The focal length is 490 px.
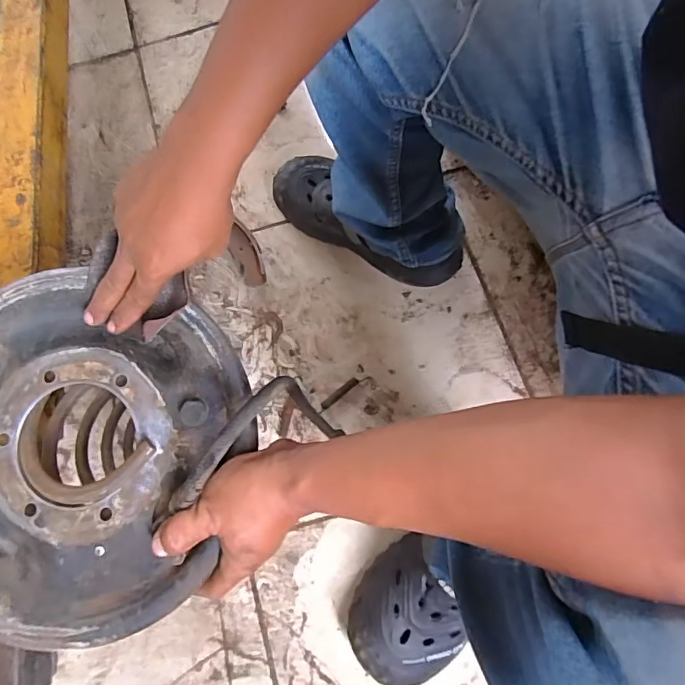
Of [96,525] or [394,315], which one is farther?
[394,315]

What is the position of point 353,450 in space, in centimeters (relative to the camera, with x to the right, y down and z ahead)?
(0.4, 6.6, 33.6)

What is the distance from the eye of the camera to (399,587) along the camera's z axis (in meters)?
0.60

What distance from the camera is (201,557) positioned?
37.9cm

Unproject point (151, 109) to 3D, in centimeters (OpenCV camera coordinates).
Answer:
(-32.3, -39.4, 74.4)

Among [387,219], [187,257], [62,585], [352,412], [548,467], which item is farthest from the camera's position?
[352,412]

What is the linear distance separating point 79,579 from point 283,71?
15.20 inches

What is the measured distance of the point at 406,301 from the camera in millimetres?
706

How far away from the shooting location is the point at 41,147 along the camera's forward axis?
55.0cm

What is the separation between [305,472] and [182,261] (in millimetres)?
165

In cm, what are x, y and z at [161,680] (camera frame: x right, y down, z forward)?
(-22.1, 39.2, 63.1)

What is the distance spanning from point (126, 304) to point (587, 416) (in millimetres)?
307

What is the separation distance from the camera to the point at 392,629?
59.0 cm

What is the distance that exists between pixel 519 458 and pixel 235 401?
0.678 feet

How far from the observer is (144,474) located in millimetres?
382

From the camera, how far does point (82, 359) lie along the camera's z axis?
37.7cm

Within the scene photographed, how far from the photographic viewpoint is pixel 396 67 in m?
0.35

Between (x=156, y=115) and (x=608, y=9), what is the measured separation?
0.67 m

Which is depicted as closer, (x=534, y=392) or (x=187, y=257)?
(x=187, y=257)

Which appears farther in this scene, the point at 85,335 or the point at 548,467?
the point at 85,335

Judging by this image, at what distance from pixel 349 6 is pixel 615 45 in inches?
7.52

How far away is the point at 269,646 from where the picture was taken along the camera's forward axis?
0.64 m

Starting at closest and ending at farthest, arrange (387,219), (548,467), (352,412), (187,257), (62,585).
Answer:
1. (548,467)
2. (187,257)
3. (62,585)
4. (387,219)
5. (352,412)
